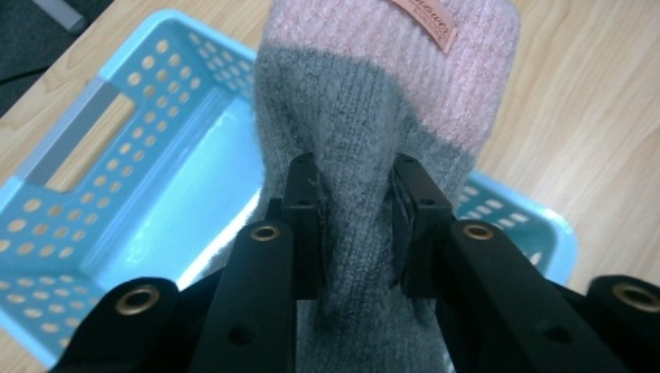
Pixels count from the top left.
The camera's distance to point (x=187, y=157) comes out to 0.290m.
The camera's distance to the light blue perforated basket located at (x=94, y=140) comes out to 0.299m.
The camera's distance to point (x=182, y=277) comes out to 0.265m.
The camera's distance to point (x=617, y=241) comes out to 0.248m.
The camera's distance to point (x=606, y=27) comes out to 0.289m.
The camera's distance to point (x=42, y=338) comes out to 0.193m.
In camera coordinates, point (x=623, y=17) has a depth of 0.290m.
